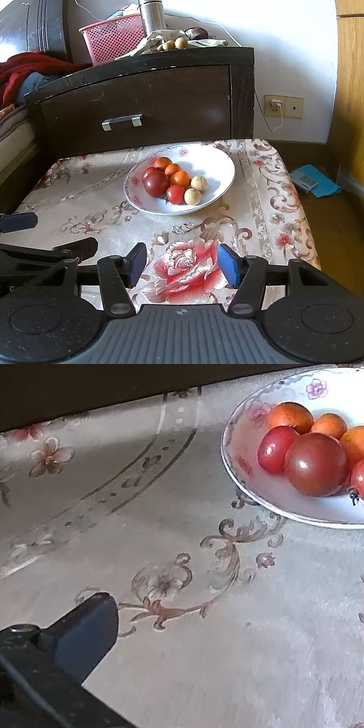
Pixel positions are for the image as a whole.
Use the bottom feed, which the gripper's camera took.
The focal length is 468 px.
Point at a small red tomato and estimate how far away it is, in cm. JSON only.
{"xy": [276, 449], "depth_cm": 32.0}
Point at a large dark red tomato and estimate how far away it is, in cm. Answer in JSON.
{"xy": [317, 463], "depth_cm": 29.4}
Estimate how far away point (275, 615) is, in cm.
26.1
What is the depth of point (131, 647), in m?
0.25
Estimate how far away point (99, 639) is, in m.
0.13
